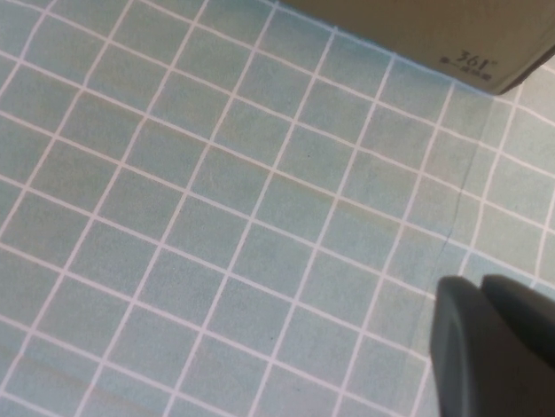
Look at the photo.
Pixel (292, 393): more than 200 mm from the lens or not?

Yes

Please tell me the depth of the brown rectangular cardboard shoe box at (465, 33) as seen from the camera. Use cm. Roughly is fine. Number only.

36

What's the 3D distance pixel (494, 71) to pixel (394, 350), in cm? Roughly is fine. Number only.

21

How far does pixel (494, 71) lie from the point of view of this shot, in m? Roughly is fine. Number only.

0.38

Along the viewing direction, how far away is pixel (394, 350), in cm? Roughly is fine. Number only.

35

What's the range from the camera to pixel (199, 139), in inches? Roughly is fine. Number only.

15

